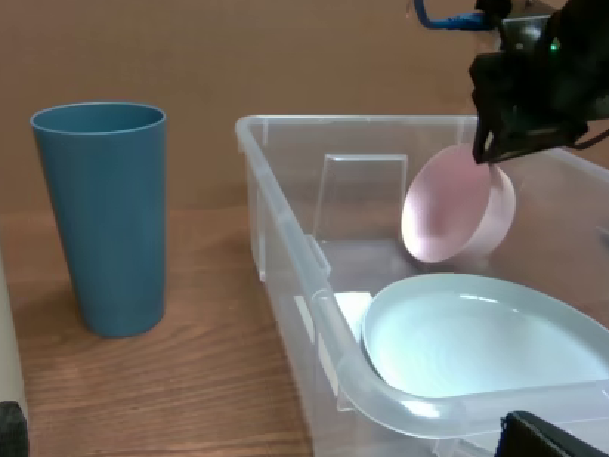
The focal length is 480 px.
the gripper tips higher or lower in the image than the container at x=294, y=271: lower
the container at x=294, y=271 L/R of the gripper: right
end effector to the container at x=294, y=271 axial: 13.7 cm
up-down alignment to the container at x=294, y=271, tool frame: 3.7 cm down
